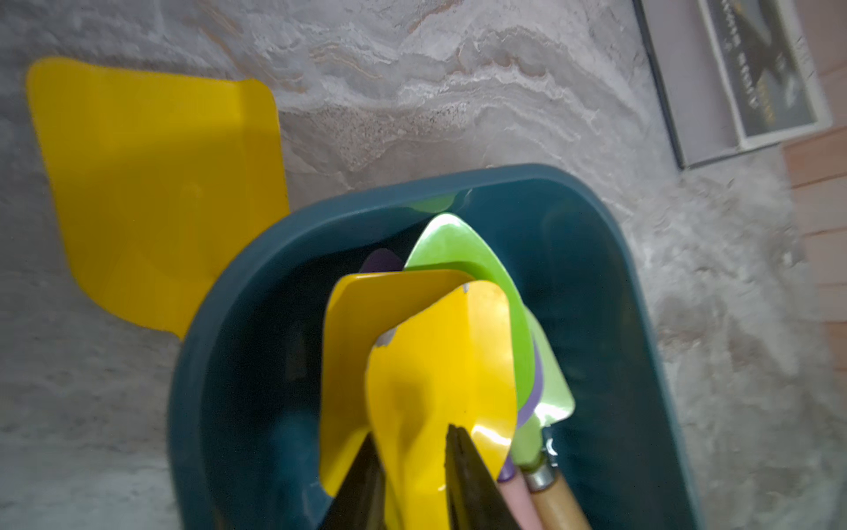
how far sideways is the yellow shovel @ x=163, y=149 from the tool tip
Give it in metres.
0.090 left
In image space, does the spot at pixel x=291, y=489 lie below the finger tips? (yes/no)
yes
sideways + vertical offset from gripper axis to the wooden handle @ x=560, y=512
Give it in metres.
0.073 right and 0.081 down
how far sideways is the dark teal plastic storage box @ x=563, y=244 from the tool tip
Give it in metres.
0.070 right
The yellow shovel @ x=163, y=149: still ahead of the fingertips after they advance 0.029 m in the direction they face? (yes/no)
yes
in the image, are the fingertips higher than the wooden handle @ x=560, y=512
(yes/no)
yes
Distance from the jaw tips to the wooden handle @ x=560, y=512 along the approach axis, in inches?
0.8
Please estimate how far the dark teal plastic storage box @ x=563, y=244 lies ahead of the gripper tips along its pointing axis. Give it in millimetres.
69
